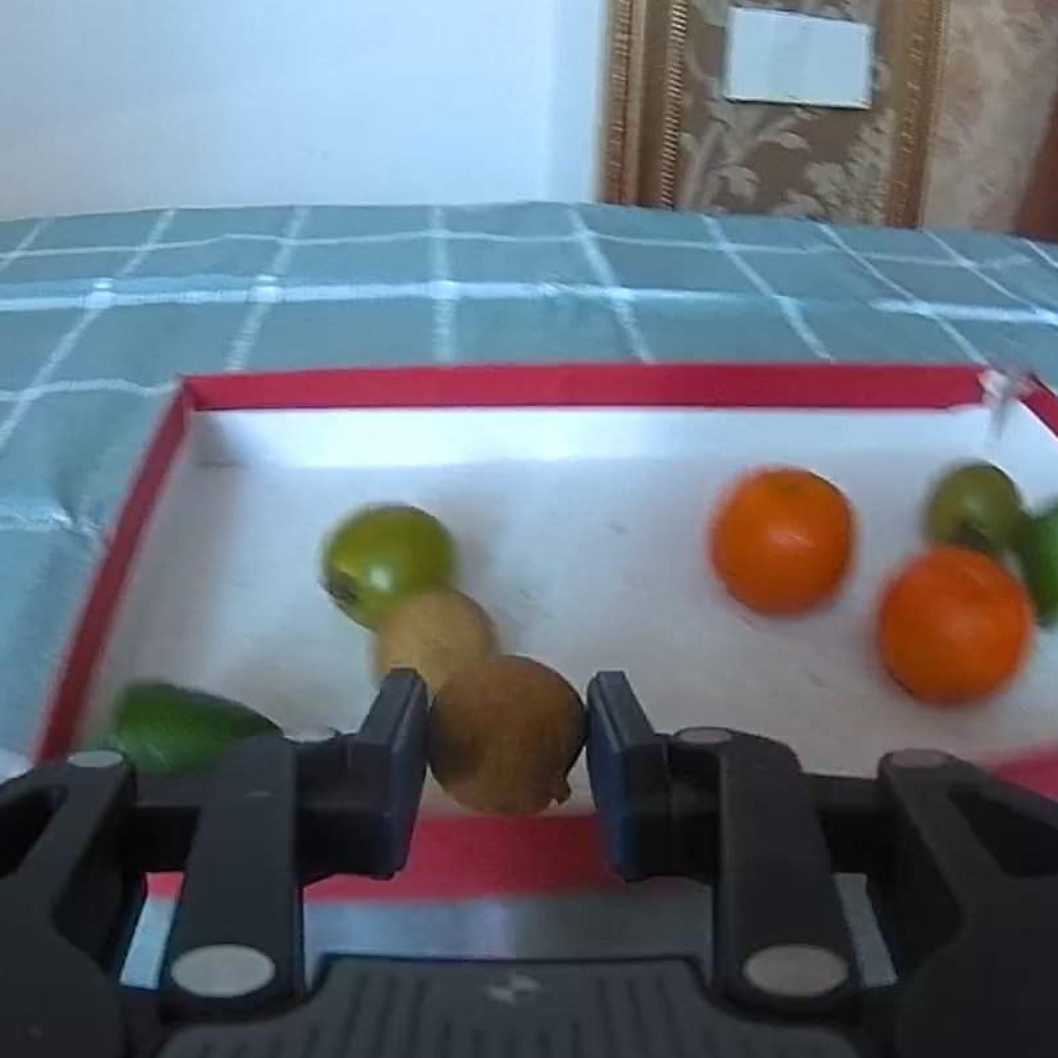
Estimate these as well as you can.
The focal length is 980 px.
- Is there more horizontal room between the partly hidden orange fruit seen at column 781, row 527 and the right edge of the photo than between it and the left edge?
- No.
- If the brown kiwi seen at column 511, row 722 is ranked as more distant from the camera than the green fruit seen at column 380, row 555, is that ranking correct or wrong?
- Wrong.
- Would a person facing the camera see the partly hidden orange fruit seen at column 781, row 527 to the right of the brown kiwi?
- No.
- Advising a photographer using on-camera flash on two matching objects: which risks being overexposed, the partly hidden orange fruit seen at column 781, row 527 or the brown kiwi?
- The brown kiwi.
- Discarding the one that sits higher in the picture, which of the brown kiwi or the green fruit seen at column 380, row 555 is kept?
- The brown kiwi.
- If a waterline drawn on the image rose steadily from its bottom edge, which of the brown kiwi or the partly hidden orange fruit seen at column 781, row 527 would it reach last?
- The partly hidden orange fruit.
